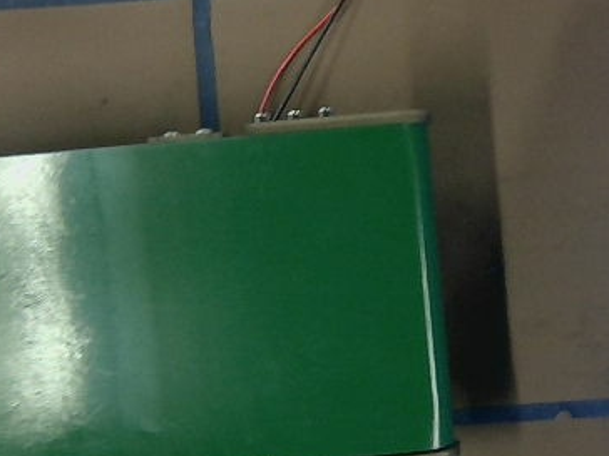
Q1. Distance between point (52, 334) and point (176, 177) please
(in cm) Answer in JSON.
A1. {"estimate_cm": 9.1}

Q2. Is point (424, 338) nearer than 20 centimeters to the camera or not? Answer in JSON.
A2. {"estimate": false}

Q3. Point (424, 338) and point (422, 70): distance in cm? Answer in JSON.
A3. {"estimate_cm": 14.7}

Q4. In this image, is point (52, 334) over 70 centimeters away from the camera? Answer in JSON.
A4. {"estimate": false}

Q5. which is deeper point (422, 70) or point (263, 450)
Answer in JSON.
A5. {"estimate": "point (422, 70)"}

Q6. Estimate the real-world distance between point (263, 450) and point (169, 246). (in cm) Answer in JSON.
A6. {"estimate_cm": 10.1}

